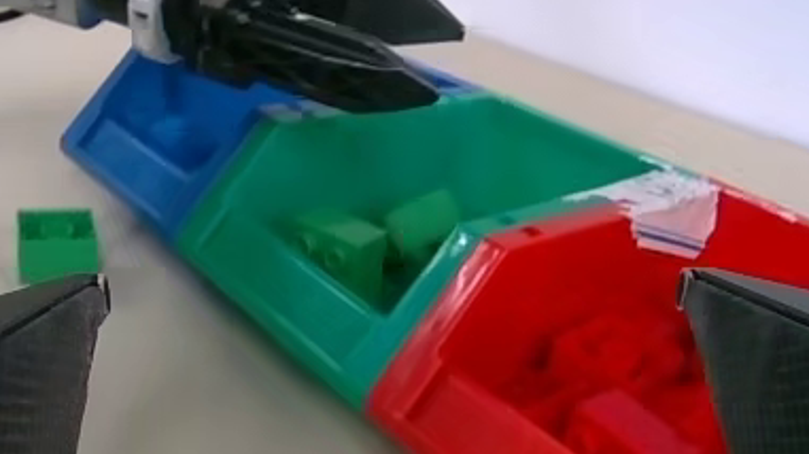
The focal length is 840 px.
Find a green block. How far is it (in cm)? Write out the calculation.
Position in the image: (60, 245)
Opposite edges: (18, 247), (98, 247)
Size in pixels = 98 - 18 = 80 px
Actual size ≈ 3.1 cm
Depth = focal length · actual size / size in pixels = 840 · 3.1 / 80 = 32.5 cm
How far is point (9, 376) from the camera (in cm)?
7.4
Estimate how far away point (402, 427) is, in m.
0.25
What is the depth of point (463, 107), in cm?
40.4
